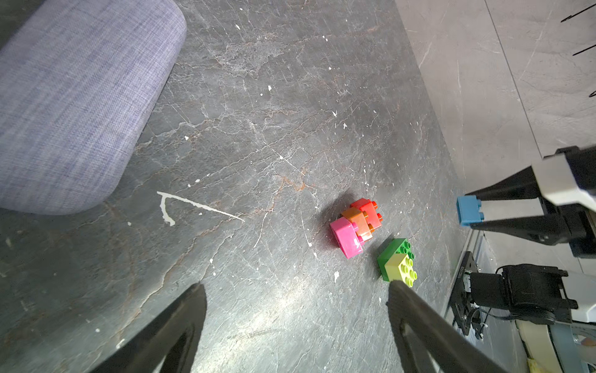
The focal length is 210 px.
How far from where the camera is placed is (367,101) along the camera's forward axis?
1.251ft

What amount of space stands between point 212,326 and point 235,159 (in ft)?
0.409

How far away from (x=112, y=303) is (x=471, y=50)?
2.859 ft

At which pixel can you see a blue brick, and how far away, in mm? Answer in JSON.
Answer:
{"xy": [469, 210], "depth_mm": 266}

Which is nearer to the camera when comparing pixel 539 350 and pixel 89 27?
pixel 89 27

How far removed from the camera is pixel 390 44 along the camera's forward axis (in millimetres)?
525

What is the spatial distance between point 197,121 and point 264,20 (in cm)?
16.3

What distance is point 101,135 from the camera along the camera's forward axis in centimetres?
10.9

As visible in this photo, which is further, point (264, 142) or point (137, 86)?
point (264, 142)

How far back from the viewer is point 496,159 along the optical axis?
62.6 cm

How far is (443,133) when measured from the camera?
2.263ft

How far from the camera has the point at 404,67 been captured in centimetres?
56.0

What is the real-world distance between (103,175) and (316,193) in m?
0.189

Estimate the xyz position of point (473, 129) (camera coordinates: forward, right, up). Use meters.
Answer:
(0.642, 0.542, 0.140)

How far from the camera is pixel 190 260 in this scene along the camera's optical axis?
15.3cm

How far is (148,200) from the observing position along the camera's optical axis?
0.145m

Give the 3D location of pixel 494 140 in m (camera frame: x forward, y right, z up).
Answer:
(0.618, 0.585, 0.103)

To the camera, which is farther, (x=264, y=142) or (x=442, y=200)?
(x=442, y=200)

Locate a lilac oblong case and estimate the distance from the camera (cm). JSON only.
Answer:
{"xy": [73, 106], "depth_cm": 10.4}
